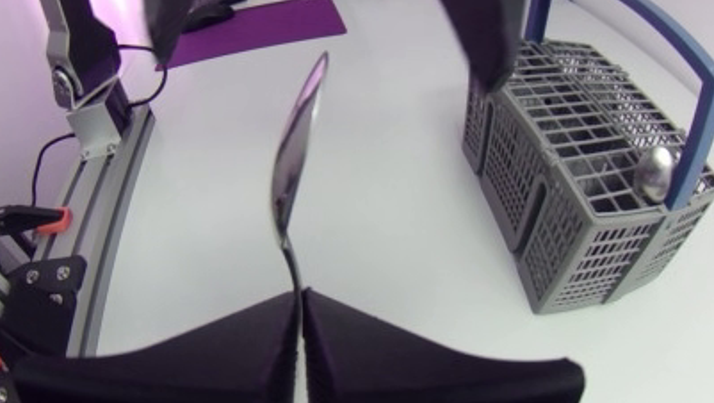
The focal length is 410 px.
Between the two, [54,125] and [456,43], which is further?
[54,125]

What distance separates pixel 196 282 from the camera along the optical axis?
328mm

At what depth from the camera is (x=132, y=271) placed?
0.336 meters

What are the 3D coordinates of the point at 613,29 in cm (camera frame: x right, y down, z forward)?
(55.8, -35.4, 67.8)

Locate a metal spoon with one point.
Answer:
[294,161]

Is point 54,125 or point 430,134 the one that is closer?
point 430,134

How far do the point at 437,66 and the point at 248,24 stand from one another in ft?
1.350

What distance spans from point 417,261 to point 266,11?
0.681 meters

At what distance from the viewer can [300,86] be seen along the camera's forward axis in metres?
0.542

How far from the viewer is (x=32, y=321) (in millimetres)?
217

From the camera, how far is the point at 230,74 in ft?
1.937

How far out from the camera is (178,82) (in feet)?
1.938

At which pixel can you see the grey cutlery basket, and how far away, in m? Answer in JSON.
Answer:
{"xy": [590, 161], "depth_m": 0.232}

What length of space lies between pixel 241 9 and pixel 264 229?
65.9 centimetres

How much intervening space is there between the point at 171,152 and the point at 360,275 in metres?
0.292

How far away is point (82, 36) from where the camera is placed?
1.153 ft

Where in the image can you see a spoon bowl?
(656,170)

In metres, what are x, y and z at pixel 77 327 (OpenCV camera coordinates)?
(-0.222, 0.104, 0.259)

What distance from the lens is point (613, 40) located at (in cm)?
63.9
